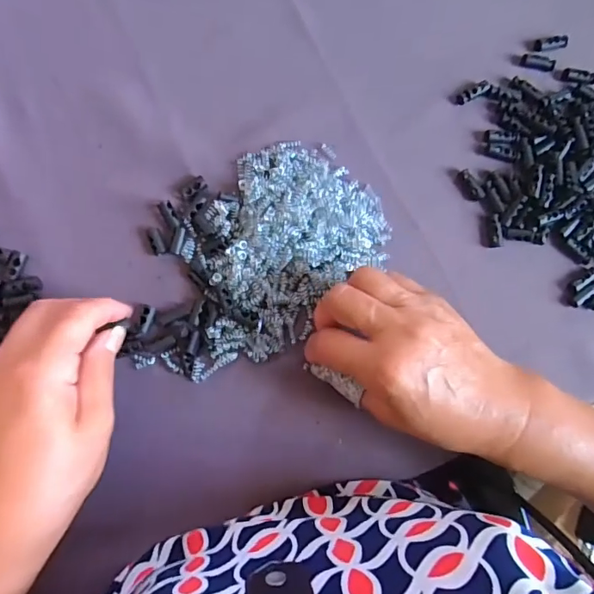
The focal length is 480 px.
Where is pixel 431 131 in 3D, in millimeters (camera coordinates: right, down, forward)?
(100, -123, 355)

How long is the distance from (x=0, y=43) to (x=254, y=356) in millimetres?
269

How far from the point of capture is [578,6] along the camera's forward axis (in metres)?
0.38

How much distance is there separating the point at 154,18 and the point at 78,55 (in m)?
0.06

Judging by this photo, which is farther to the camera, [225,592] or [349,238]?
[349,238]

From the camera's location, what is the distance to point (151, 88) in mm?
331

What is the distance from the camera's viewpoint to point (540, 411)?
269 mm

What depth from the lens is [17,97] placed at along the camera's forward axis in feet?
1.05

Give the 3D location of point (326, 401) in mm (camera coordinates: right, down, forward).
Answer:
(21, 73, 334)

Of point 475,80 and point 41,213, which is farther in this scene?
point 475,80

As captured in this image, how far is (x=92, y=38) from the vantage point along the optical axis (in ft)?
1.08

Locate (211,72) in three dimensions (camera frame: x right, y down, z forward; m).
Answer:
(-0.060, -0.157, 0.336)

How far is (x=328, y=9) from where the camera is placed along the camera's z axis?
1.143 ft

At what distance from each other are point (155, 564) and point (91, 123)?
0.29 m

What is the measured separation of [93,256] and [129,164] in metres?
0.07

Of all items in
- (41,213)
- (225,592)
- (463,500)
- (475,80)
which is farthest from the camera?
(463,500)

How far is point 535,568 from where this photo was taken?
0.697ft

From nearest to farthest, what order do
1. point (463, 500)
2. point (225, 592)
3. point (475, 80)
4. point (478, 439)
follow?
1. point (225, 592)
2. point (478, 439)
3. point (475, 80)
4. point (463, 500)

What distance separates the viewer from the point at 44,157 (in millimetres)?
319

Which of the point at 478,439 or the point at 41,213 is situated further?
the point at 41,213

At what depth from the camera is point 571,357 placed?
1.182 ft

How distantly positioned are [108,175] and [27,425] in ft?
0.57

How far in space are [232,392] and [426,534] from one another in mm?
148
